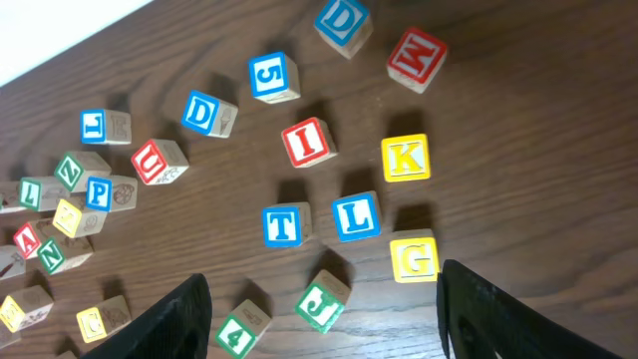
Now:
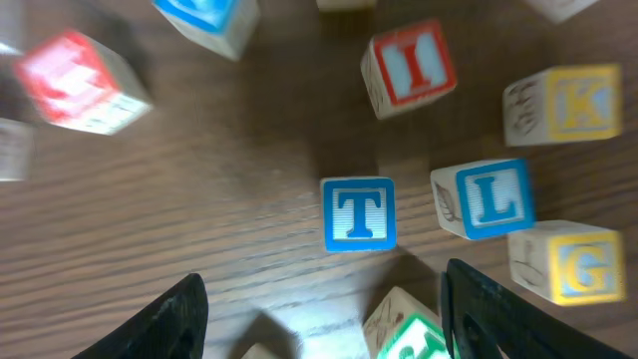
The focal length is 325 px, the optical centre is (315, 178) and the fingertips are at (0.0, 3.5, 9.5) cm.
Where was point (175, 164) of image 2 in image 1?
[203, 197]
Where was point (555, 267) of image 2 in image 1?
[396, 259]
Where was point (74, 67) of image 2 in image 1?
[150, 156]
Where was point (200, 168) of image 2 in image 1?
[214, 200]
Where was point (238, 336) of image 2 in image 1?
[238, 294]
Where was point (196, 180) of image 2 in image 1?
[213, 206]
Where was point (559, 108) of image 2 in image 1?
[391, 161]
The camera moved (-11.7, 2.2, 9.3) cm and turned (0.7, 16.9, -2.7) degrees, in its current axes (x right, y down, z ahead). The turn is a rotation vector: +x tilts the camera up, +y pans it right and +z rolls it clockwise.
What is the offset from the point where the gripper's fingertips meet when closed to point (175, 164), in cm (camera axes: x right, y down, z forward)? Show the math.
Same point in image 1: (203, 197)
Lens distortion: small
Corrected for the turn = (203, 197) rotated by (-0.7, -16.9, 2.7) degrees = (78, 196)
Disparity in x = 78 - 175 = -97 px
Pixels from centre = 78 - 315 = -237 px
Depth = (focal length * move right - pixels from centre * move ahead) / disparity = (325 * (-11.7) - (-237) * 9.3) / (-97) = (-3802.5 - (-2204.1)) / (-97) = -1598.4 / (-97) = 16.5 cm
Right of the camera = (x - centre x) * depth / focal length = (175 - 315) * 16.5 / 325 = -7.1 cm
Down from the camera = (y - centre y) * depth / focal length = (164 - 178) * 16.5 / 325 = -0.7 cm
From the fingertips = (right, down, depth) - fingertips = (-7.1, -0.7, 16.5) - (0.0, 3.5, 9.5) = (-7.1, -4.2, 7.0) cm
Would closing now pinch that exact spot? no
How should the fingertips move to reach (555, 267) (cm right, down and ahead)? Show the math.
Same point in image 1: (396, 259)
Lens distortion: small
Corrected for the turn = (396, 259) rotated by (-0.7, -16.9, 2.7) degrees = (295, 262)
Disparity in x = 295 - 555 = -260 px
Pixels from centre = 295 - 315 = -20 px
Depth = (focal length * move right - pixels from centre * move ahead) / disparity = (325 * (-11.7) - (-20) * 9.3) / (-260) = (-3802.5 - (-186)) / (-260) = -3616.5 / (-260) = 13.9 cm
Right of the camera ≈ 10.4 cm
Down from the camera ≈ 3.9 cm
From the fingertips = (right, down, depth) - fingertips = (10.4, 3.9, 13.9) - (0.0, 3.5, 9.5) = (10.4, 0.4, 4.4) cm
Would closing now pinch that exact spot? no
